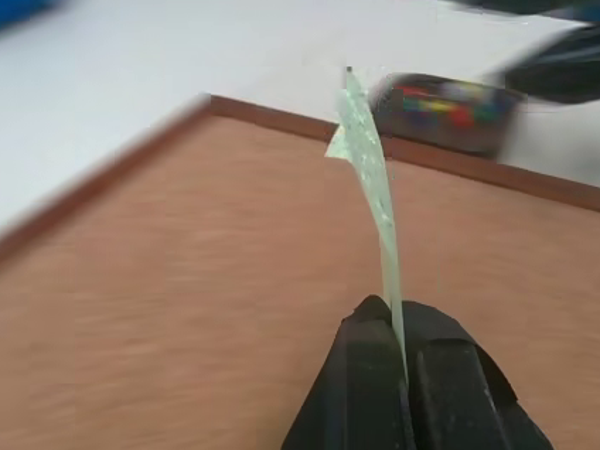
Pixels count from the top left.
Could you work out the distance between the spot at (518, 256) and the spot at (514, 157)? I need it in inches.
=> About 3.7 inches
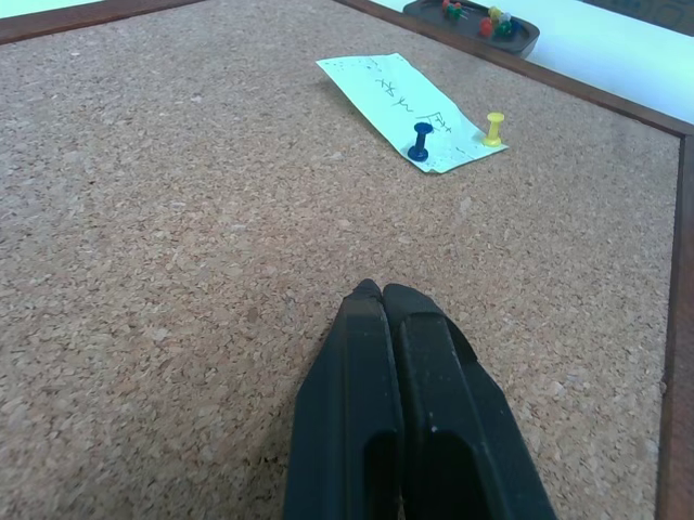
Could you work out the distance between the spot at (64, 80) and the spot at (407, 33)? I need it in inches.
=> About 7.4 inches
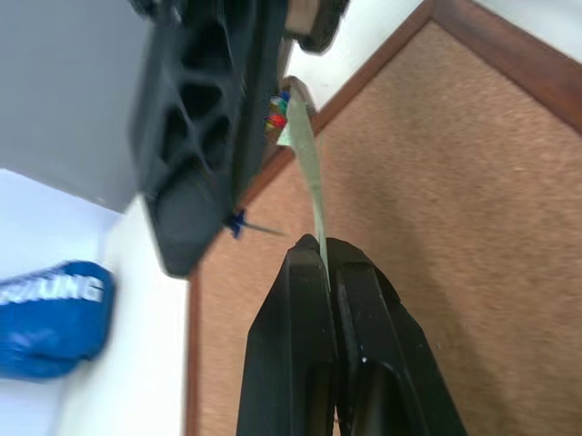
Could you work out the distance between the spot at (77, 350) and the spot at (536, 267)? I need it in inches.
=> About 19.9 inches
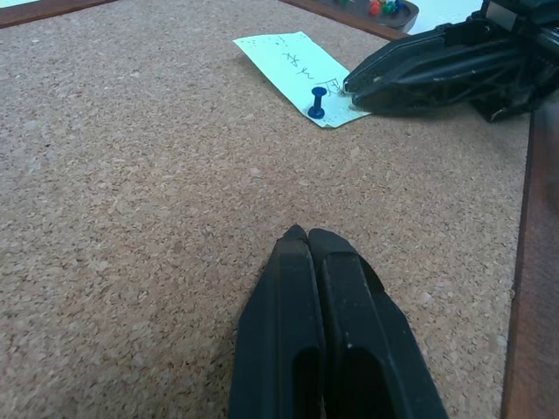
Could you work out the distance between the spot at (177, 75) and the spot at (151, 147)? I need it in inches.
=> About 2.2 inches
